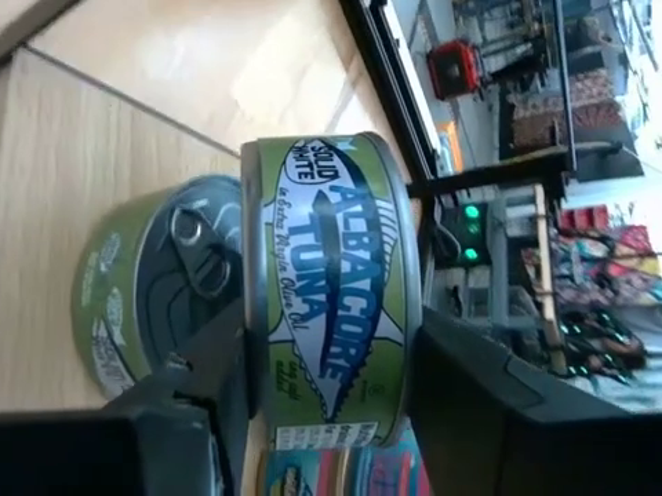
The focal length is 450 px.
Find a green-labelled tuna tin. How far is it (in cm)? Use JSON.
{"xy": [330, 255], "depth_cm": 8.7}
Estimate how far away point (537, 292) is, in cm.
293.1
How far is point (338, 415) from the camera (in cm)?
9.0
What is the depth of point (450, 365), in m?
0.075
